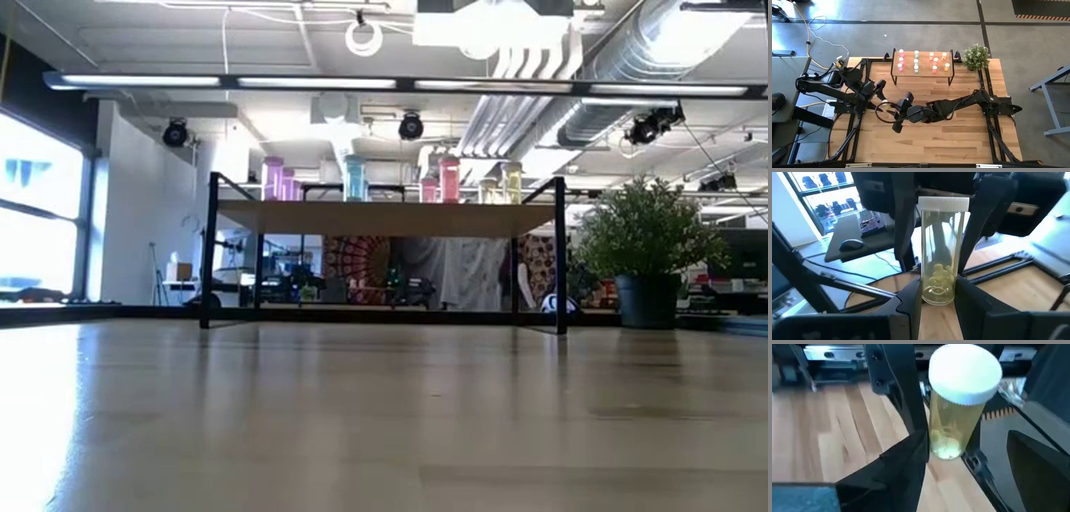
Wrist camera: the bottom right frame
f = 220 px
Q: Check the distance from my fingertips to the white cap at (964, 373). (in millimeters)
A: 42mm
